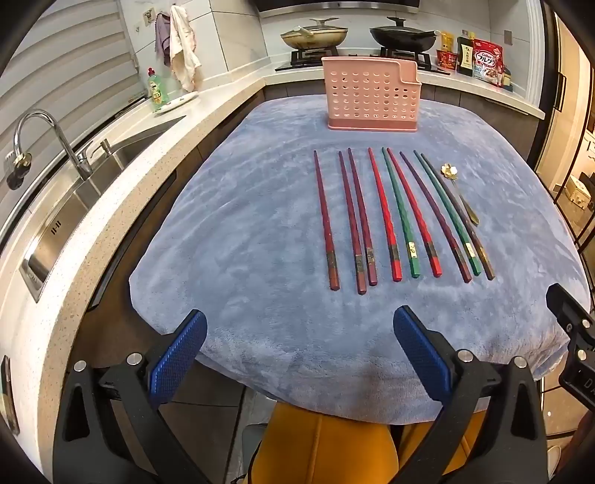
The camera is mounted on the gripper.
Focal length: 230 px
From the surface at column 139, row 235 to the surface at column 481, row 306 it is 467 millimetres.
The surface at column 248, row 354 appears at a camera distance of 184 millimetres.
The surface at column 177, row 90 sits 775 millimetres from the camera.
